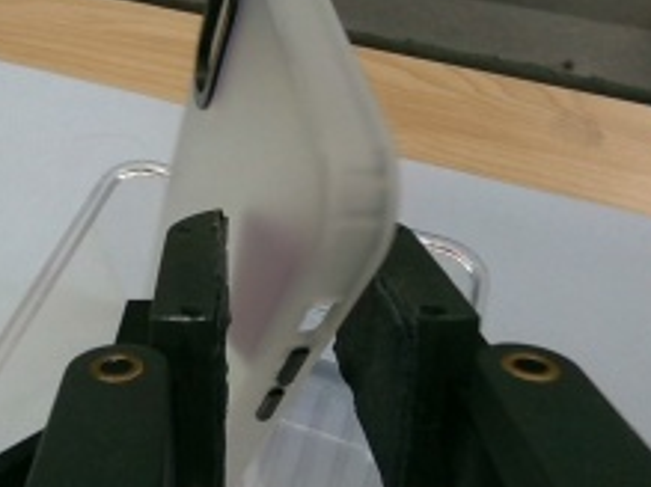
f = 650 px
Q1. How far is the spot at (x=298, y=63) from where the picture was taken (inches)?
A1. about 3.5 inches

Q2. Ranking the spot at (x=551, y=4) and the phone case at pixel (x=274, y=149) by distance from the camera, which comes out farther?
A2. the spot at (x=551, y=4)

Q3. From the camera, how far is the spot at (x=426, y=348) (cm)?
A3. about 7.6 centimetres

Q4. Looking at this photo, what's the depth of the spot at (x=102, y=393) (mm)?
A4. about 64 millimetres

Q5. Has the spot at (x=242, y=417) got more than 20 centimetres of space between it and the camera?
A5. no

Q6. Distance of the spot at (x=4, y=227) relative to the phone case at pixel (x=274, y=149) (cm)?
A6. about 18.7 centimetres

